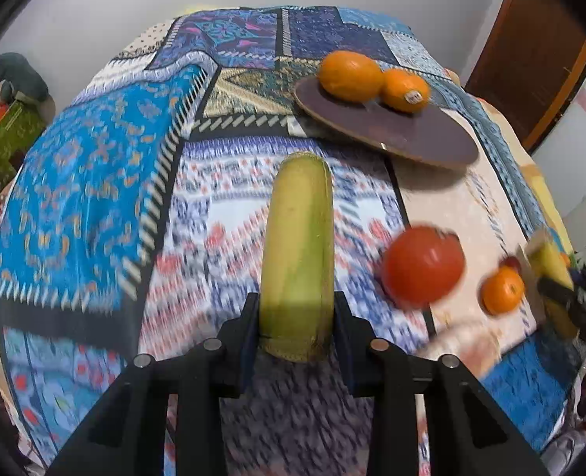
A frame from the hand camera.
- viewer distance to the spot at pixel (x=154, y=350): 0.091 metres
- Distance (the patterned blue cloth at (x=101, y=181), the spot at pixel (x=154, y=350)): 0.136 metres
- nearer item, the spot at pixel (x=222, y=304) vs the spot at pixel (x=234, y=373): the spot at pixel (x=234, y=373)
